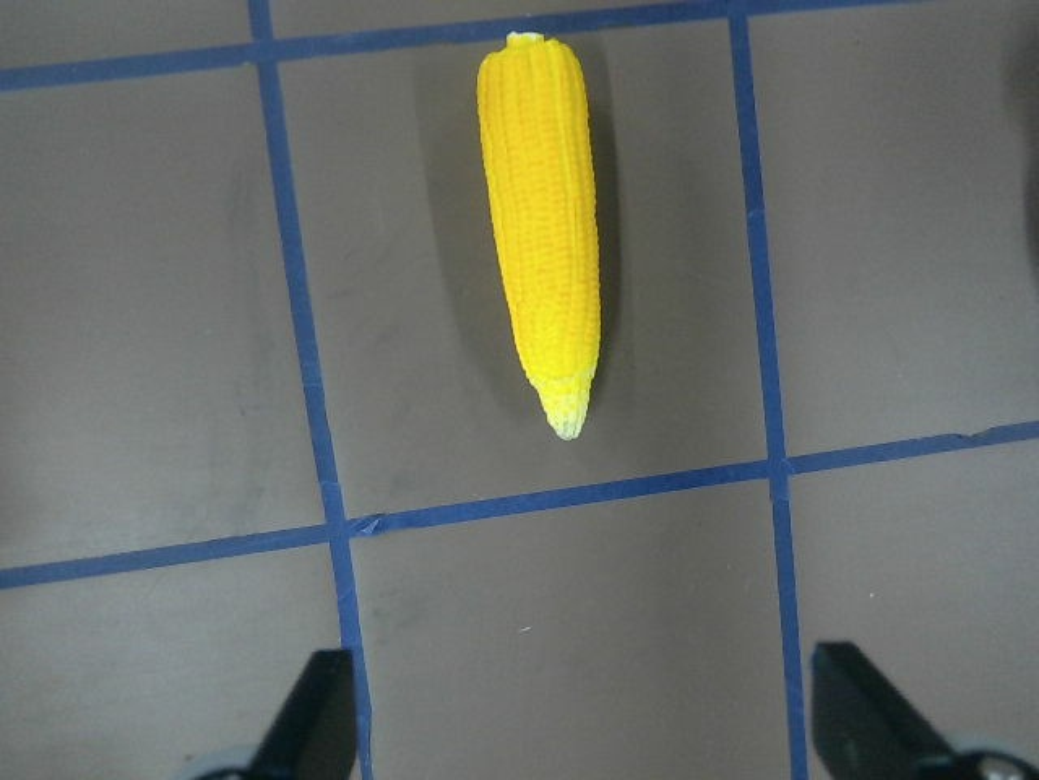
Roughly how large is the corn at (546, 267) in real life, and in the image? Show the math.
Physical size: about 18.7 cm
Edges: (526, 33), (561, 438)
Size in the image = sqrt((561 - 526)^2 + (438 - 33)^2) = 407 px
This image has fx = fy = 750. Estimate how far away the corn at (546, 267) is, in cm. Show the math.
Distance = focal length * physical size / size in the image = 750 * 18.7 / 407 = 34.5 cm
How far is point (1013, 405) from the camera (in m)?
0.416
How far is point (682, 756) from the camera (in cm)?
42.1
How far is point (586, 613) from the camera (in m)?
0.407
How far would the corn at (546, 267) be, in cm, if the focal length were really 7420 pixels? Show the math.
Distance = focal length * physical size / size in the image = 7420 * 18.7 / 407 = 340.9 cm
